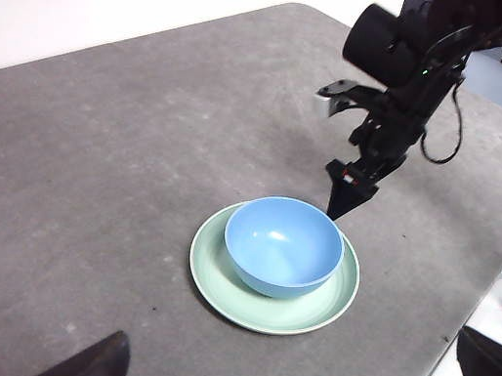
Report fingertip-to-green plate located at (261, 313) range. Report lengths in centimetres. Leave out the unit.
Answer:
36.9
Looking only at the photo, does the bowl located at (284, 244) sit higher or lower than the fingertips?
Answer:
higher
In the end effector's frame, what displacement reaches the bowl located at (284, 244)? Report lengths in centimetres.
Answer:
1.5 to the left / 13.4 down / 41.0 forward
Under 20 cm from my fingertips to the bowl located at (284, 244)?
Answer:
no
